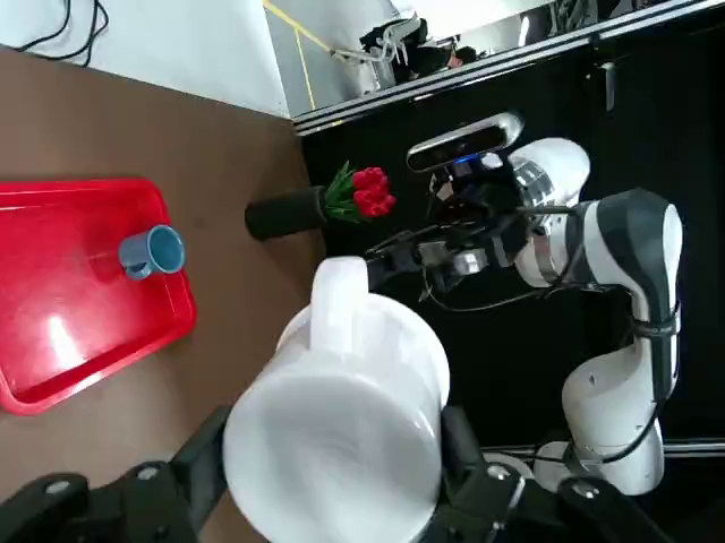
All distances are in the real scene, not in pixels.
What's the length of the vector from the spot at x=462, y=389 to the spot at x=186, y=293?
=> 93.6 centimeters
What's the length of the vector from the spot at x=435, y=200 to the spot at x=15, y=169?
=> 52.2 centimeters
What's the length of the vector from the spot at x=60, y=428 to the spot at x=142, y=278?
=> 23.4 centimeters
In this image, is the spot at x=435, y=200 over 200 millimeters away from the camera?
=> yes
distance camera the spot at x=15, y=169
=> 54.6 centimeters
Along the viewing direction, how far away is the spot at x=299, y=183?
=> 132.3 centimeters
